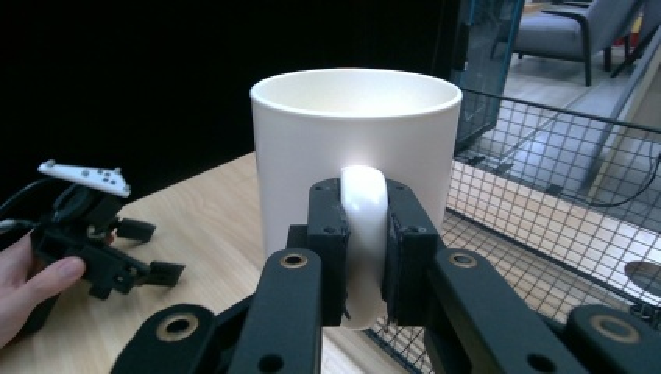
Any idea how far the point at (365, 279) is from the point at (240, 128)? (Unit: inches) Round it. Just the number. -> 36
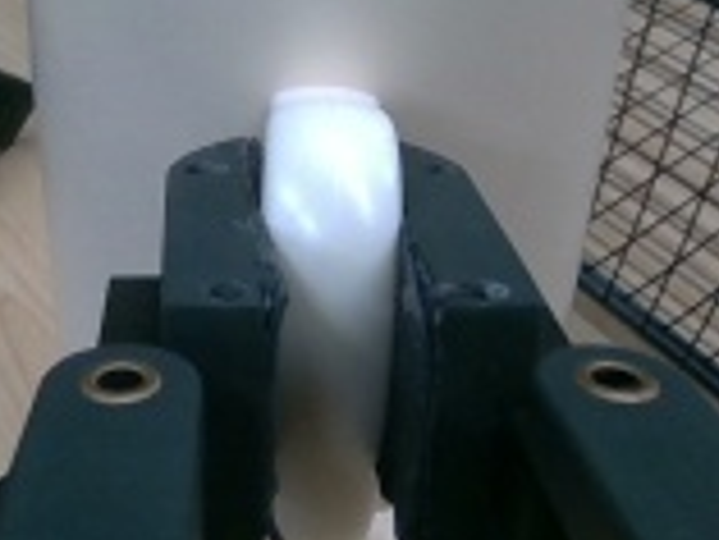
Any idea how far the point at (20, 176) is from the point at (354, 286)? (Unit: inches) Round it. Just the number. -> 10
